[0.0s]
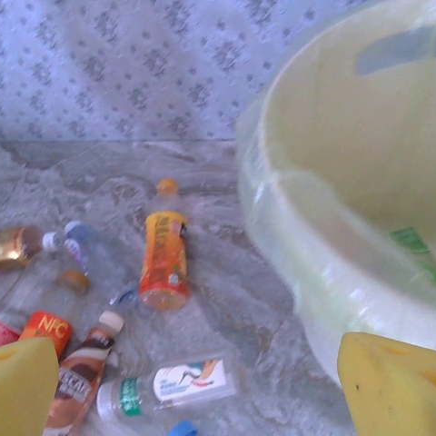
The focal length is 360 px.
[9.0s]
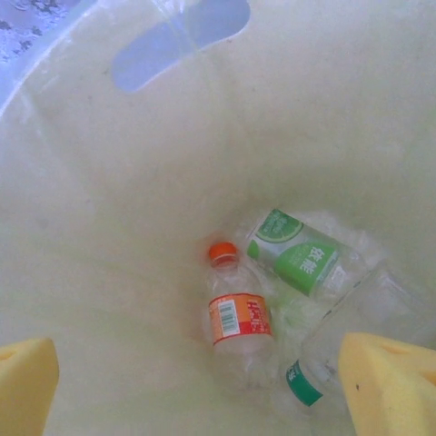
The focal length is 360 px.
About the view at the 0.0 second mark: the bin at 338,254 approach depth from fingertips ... 6.1 cm.
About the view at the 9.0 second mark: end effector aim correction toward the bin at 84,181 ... Left: 6.6 cm and up: 0.1 cm.
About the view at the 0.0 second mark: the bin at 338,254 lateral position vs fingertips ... Right: 6.1 cm.
